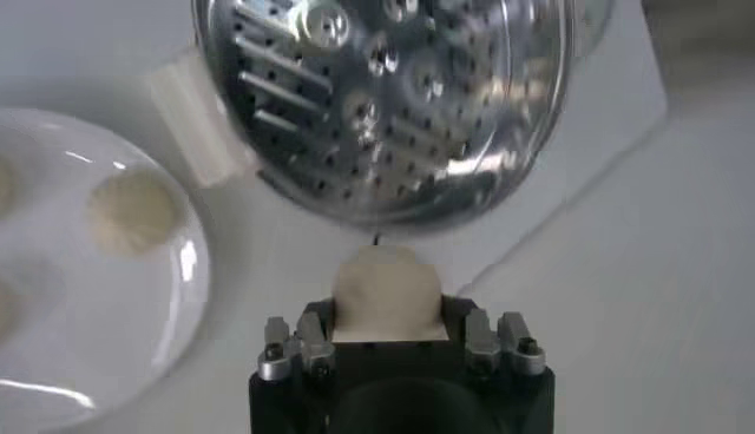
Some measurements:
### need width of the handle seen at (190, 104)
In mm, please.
approximately 39 mm

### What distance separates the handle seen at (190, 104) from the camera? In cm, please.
approximately 25.0 cm

